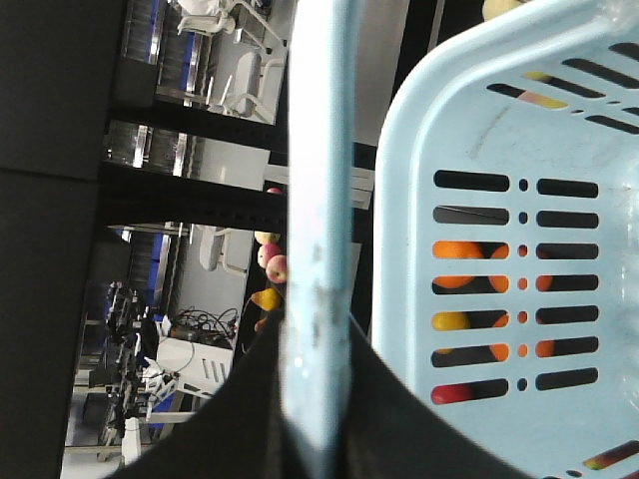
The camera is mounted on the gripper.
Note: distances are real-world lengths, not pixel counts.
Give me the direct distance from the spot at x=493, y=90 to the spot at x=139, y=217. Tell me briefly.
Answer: Best guess: 24.3 inches.
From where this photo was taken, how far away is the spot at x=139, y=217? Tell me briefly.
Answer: The depth is 28.8 inches.
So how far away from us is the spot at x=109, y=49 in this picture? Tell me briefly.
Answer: The spot at x=109, y=49 sits about 14.3 inches away.
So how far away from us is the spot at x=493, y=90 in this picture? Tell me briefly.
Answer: 8.3 inches from the camera.
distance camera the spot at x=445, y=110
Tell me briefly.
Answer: Its depth is about 8.5 inches.
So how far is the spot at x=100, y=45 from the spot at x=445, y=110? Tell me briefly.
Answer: My estimate is 10.5 inches.
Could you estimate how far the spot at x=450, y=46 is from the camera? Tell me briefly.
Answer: That's 7.7 inches.
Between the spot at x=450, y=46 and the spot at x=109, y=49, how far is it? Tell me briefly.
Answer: I'd say 10.5 inches.
